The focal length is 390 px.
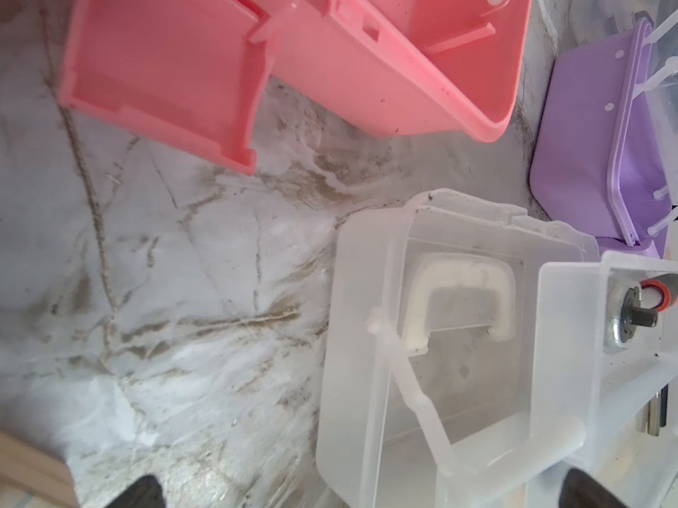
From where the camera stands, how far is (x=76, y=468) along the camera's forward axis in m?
0.141

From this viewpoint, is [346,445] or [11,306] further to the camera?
[346,445]

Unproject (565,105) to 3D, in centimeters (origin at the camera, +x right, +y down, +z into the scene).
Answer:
(20.3, -12.4, 34.3)

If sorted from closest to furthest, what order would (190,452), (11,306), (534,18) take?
(11,306)
(190,452)
(534,18)

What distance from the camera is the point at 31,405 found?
13.2 centimetres

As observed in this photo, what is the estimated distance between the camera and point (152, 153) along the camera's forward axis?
5.88 inches

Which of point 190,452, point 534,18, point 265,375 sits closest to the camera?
point 190,452

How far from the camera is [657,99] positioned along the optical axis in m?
0.324

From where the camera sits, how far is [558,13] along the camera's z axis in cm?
36.7

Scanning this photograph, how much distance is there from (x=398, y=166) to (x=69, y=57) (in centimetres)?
17.1

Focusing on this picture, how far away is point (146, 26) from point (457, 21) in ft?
0.518

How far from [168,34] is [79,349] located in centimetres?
10.0

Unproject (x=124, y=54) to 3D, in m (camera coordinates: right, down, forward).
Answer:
(-0.054, -0.048, 0.106)

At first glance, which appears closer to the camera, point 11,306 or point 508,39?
point 11,306

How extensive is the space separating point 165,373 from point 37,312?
4.7 centimetres

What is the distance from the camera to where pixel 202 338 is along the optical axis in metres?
0.166

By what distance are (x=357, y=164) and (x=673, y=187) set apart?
0.426 metres

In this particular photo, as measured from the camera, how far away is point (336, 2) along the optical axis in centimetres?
10.9

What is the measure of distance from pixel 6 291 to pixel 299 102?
0.129 metres

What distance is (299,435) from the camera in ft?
0.668

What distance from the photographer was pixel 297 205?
0.630 ft

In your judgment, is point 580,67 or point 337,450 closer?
point 337,450

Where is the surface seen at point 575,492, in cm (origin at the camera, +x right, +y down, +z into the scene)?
(5.2, 4.9, 8.1)
